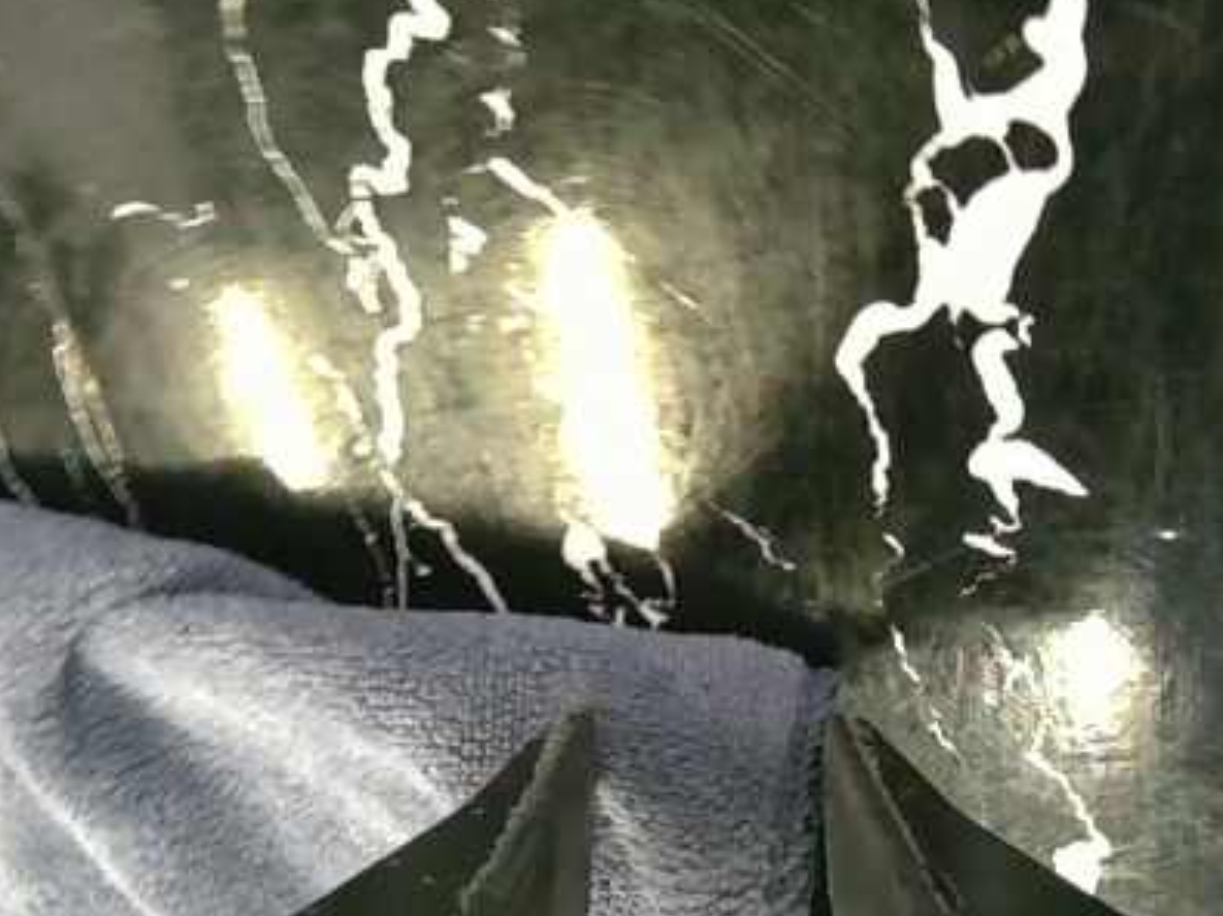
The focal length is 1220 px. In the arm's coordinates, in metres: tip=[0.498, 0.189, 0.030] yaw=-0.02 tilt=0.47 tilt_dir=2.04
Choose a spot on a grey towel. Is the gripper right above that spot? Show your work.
Grey towel: pixel (10, 725)
Going straight down, the gripper lands at: (711, 733)
Error right in the image ≈ -0.097 m
Error up in the image ≈ -0.005 m
Image right, in the arm's axes = (cos(yaw), sin(yaw)) = (cos(-0.02), sin(-0.02)) = (1.000, -0.020)
Image up, in the arm's axes = (-sin(yaw), cos(yaw)) = (0.020, 1.000)
Move = error right × image right + error up × image up = -0.097 × (1.000, -0.020) + (-0.005) × (0.020, 1.000) = (-0.097, -0.003) m
Goal = tip + move = (0.498, 0.189) + (-0.097, -0.003) = (0.401, 0.186) m
Length of the move = √((-0.097)² + (-0.003)²) = 0.097 m
Lined up (within 0.02 m)? 0.097 ≥ 0.02, so no
